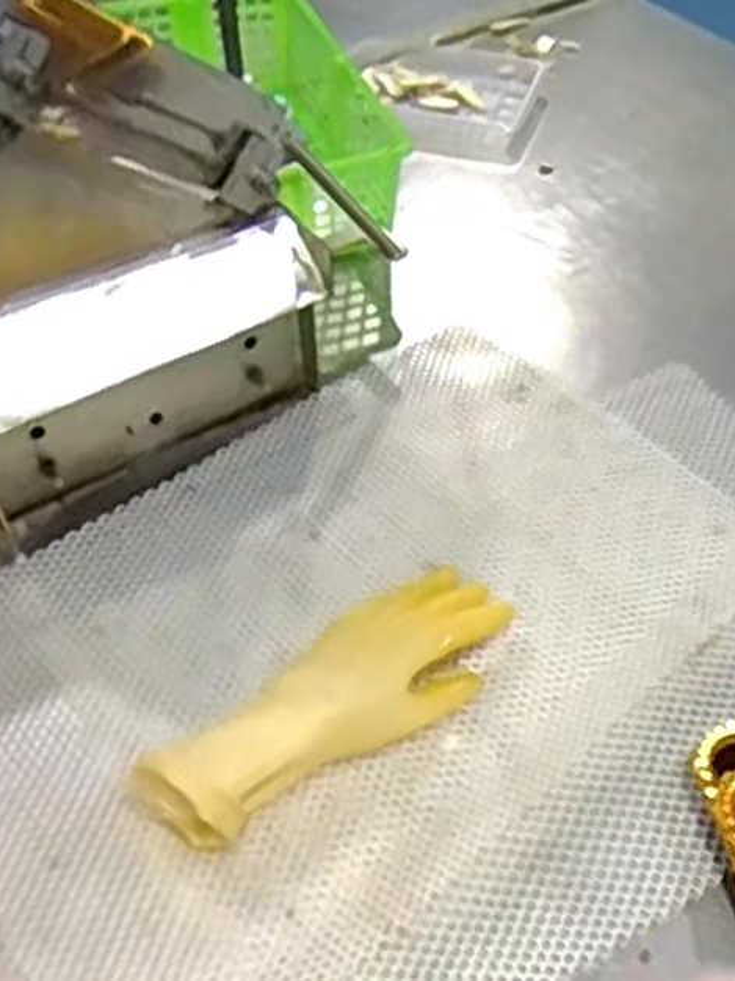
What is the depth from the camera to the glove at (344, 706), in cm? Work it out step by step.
Edges: (146, 810), (505, 601)
True size across the line of sight ~ 23.7 cm
Size in the image = sqrt((505 - 146)**2 + (810 - 601)**2) = 415 px
Focal length ~ 1140 px
Depth = focal length * true size / size in the image = 1140 * 23.7 / 415 = 65.1 cm
